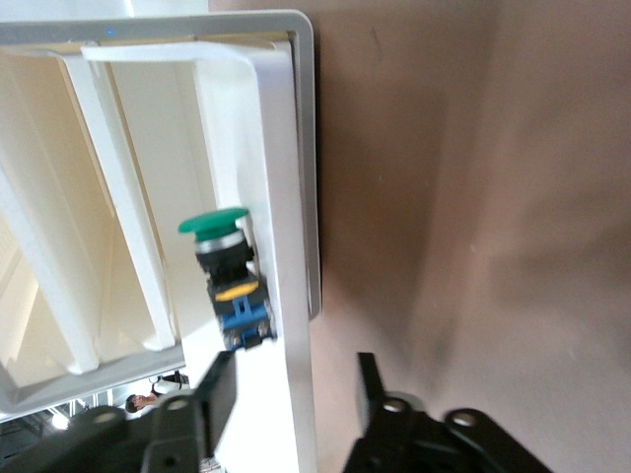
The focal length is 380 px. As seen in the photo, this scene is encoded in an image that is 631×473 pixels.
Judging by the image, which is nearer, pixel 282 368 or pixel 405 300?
pixel 282 368

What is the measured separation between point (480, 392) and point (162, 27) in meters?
0.275

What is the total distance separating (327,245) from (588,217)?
0.241m

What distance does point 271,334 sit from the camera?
0.697 ft

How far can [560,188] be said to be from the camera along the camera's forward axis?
129 millimetres

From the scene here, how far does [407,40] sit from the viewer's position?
185mm

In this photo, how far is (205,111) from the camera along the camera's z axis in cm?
31.1

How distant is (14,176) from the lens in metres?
0.248

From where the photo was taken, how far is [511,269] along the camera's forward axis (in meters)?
0.156

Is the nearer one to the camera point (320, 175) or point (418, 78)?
point (418, 78)

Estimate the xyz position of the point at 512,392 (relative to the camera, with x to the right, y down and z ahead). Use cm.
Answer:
(8.6, 6.8, 16.9)

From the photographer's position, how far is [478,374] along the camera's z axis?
0.188m

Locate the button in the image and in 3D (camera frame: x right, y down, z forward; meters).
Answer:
(228,281), at (-0.050, 0.022, 0.209)

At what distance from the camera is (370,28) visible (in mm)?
213

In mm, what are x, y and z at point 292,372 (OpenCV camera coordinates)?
(-12, 60, 172)

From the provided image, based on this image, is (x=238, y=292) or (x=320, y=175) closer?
(x=238, y=292)

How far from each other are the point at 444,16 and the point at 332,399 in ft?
1.277
